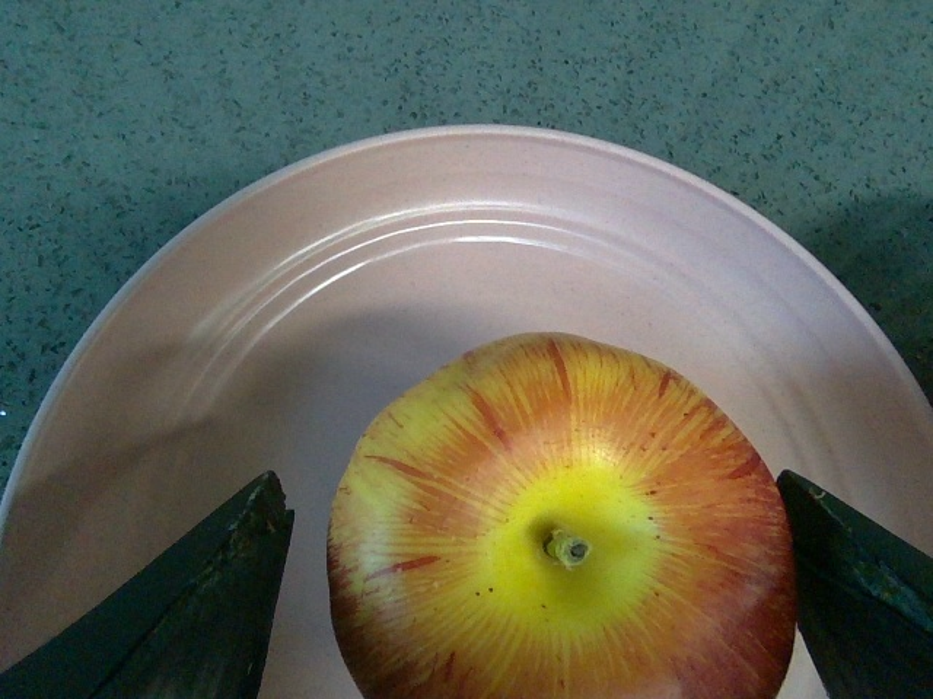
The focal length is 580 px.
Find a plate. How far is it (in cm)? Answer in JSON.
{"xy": [389, 254], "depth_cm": 15.2}
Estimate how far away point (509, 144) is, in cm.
15.1
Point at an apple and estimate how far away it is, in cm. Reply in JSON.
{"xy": [559, 524], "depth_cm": 7.8}
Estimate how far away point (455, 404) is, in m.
0.08
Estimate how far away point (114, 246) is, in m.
0.16
